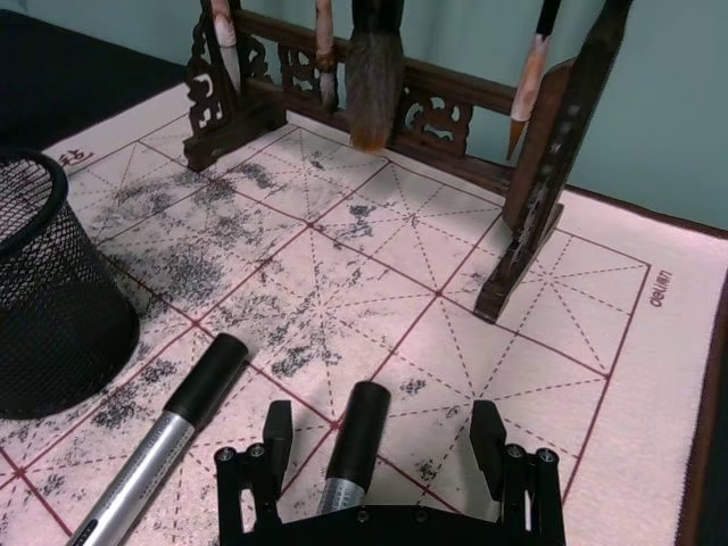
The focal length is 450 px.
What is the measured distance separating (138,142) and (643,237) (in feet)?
1.320

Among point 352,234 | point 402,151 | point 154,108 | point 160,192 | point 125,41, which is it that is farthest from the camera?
point 125,41

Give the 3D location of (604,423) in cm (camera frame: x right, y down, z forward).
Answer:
(11.6, 7.2, 21.2)

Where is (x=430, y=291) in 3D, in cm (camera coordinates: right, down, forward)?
(4.2, 1.1, 26.9)

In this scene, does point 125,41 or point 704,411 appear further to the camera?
point 125,41

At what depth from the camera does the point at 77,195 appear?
33.5 centimetres

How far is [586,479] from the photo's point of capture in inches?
7.69

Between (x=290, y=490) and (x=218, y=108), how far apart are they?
0.285 metres

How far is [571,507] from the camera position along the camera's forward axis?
187 millimetres

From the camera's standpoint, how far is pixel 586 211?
0.321 metres

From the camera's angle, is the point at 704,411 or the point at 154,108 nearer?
the point at 704,411

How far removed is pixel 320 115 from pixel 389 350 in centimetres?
16.6

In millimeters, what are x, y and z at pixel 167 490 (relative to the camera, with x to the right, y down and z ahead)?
(-84, 95, 193)

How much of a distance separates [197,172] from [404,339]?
0.222 meters

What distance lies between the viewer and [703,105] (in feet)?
0.913

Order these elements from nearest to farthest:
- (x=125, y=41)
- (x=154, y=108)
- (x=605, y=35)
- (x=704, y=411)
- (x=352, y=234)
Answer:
(x=605, y=35), (x=704, y=411), (x=352, y=234), (x=154, y=108), (x=125, y=41)

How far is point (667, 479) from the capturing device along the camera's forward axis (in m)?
0.195

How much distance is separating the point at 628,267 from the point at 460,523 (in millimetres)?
240

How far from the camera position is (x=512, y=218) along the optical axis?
0.251m

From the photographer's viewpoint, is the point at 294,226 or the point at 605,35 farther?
the point at 294,226

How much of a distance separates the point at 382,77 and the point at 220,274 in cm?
15.0

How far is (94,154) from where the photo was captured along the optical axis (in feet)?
1.225

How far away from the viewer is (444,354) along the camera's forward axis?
0.787 ft
